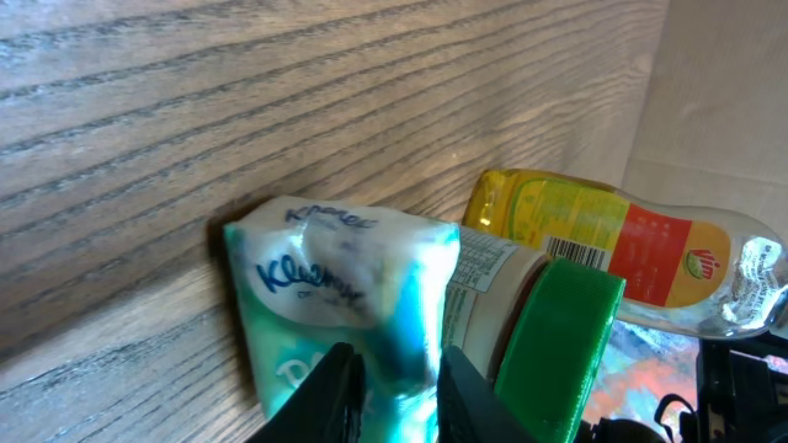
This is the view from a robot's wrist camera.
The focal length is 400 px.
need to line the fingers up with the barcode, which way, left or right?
The barcode? right.

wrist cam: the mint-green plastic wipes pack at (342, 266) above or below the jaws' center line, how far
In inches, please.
Target offset 1.0 inches up.

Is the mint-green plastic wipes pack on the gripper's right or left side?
From what I can see, left.

